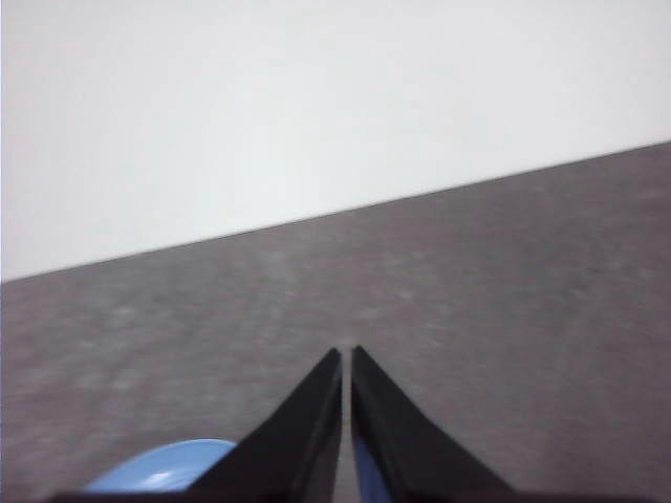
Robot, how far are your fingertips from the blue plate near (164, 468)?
13 inches.
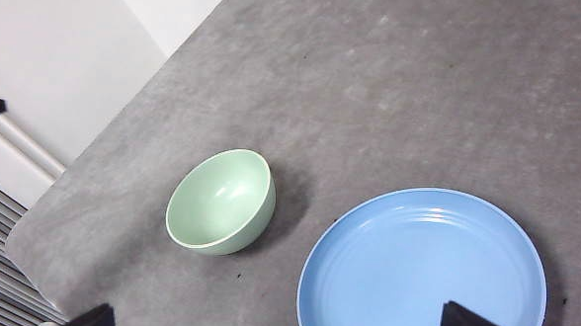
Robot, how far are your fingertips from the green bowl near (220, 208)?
17 inches.
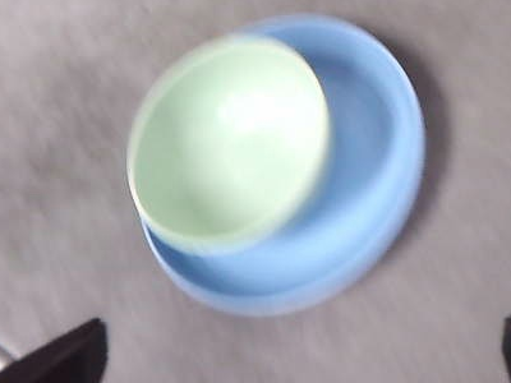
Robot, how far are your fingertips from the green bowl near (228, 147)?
11 inches.
